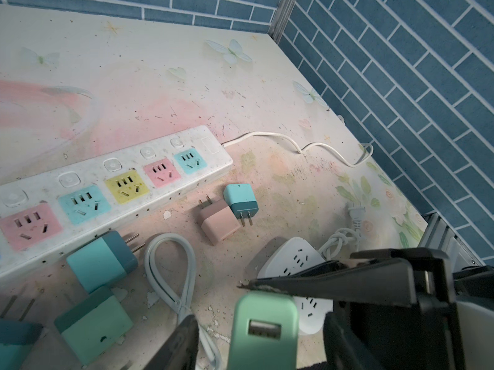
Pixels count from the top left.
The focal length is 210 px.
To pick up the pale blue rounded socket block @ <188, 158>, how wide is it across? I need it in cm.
3.3 cm.
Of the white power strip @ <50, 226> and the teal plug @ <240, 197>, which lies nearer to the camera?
The white power strip.
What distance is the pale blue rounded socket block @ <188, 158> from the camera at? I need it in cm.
29.2 cm.
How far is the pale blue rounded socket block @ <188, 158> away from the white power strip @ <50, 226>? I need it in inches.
6.2 in.
